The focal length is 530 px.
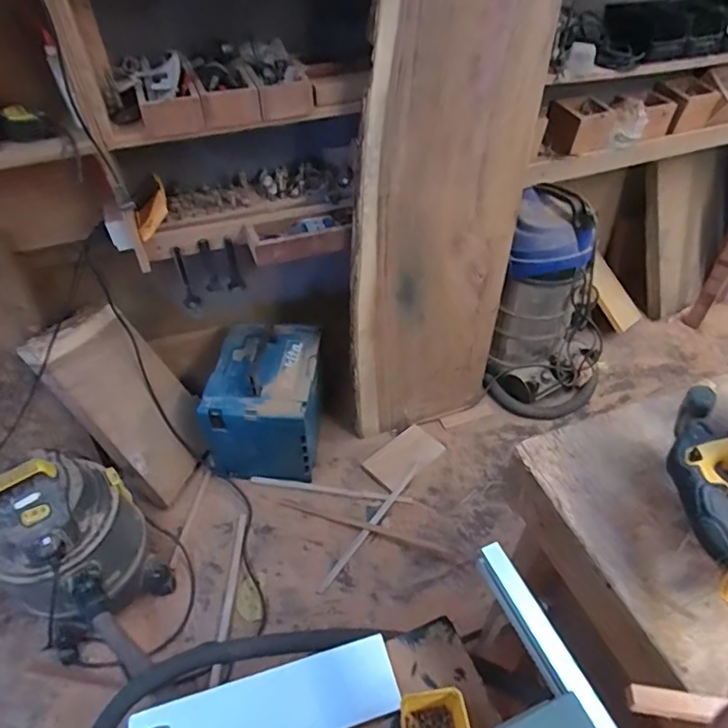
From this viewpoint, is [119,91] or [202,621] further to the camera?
[202,621]

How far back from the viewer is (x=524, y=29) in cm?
124.4

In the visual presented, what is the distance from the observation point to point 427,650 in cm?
81.8

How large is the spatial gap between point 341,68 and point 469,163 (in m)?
0.38

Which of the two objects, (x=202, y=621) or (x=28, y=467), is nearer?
(x=28, y=467)

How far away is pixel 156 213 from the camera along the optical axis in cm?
128.9

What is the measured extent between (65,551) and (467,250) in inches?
49.32

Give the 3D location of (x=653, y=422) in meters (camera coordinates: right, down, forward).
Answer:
(0.416, 0.084, 0.763)

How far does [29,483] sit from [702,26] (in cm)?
226.6

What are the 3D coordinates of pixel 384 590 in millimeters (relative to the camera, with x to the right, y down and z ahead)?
(55, 607, 1423)

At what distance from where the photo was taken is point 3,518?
1.13 metres

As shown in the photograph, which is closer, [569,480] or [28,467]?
[569,480]

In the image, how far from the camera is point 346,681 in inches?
29.96

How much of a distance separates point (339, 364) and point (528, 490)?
1.46m

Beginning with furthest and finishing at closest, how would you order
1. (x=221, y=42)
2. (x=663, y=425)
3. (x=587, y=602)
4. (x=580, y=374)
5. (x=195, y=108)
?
1. (x=580, y=374)
2. (x=221, y=42)
3. (x=195, y=108)
4. (x=663, y=425)
5. (x=587, y=602)

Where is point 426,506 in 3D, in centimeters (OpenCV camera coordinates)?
(19.3, 44.2, 164.3)

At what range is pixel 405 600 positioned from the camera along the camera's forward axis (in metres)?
1.40

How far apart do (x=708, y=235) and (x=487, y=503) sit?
1705 mm

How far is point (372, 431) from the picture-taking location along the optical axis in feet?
5.99

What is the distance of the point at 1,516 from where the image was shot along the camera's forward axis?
1127 millimetres

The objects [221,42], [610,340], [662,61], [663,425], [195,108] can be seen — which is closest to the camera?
[663,425]

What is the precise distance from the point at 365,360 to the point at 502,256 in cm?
52.2

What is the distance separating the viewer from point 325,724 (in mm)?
729
